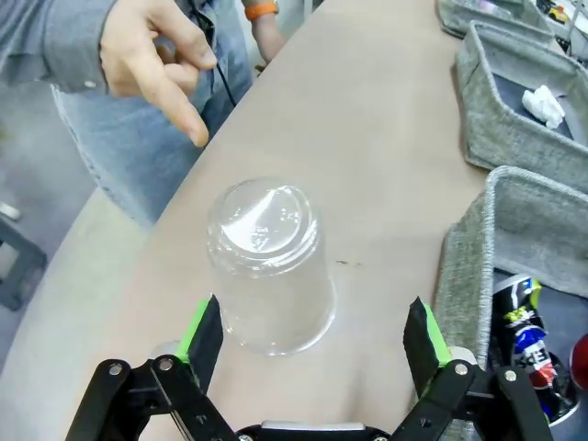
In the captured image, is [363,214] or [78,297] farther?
[78,297]

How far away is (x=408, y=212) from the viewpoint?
0.959 feet

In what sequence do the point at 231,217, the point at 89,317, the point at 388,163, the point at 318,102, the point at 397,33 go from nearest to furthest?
the point at 231,217 → the point at 388,163 → the point at 318,102 → the point at 397,33 → the point at 89,317

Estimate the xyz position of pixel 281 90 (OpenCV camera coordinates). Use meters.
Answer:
(-0.021, -0.170, 0.396)

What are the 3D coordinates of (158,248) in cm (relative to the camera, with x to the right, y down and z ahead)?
(-12.3, 2.0, 27.6)

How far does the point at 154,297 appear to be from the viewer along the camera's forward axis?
251mm

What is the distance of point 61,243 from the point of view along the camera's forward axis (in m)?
1.266

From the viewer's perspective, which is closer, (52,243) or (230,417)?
(230,417)

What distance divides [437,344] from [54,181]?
1797mm

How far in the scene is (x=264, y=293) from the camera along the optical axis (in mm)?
167

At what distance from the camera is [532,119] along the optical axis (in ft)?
1.224

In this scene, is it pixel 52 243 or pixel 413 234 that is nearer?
pixel 413 234

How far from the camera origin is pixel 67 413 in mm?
191

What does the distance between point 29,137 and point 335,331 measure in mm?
1918

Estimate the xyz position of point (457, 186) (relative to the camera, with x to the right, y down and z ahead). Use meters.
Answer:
(0.160, -0.040, 0.309)

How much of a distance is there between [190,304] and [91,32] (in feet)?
0.773

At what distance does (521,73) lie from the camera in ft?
1.395

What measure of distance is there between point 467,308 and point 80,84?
351 mm

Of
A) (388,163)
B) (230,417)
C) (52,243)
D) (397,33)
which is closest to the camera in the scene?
(230,417)

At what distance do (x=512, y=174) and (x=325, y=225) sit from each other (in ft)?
0.522

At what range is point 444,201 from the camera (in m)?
0.299

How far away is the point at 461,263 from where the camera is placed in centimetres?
20.9

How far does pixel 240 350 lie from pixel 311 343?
0.052 metres
